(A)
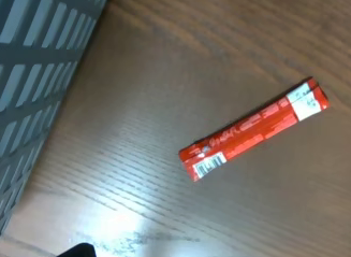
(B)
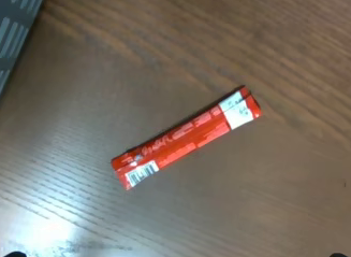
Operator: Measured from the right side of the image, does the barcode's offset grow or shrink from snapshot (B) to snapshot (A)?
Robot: shrink
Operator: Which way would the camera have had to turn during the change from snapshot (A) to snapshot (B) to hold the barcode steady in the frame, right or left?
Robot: left
